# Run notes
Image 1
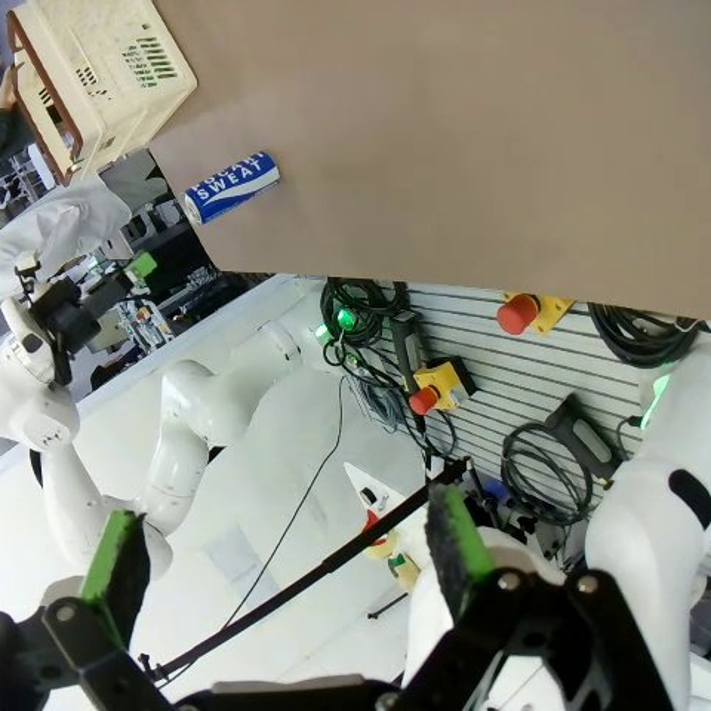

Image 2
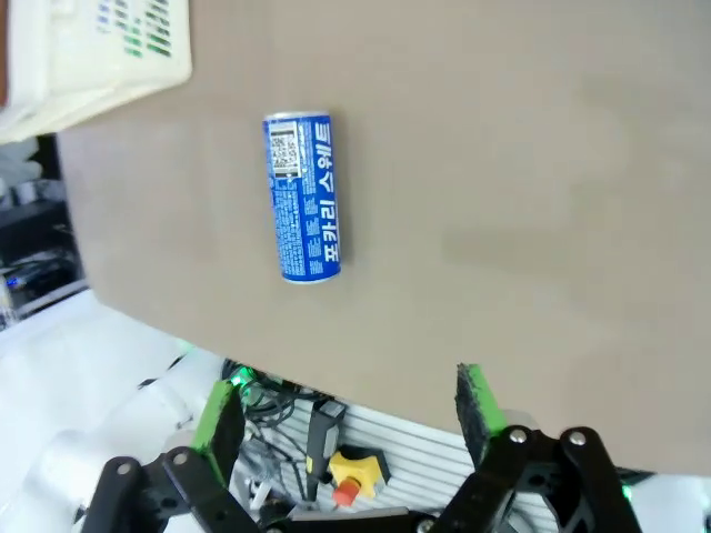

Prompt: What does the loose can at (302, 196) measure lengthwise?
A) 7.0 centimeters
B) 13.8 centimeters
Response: B

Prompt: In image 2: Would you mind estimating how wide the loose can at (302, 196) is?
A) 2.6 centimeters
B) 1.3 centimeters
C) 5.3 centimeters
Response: C

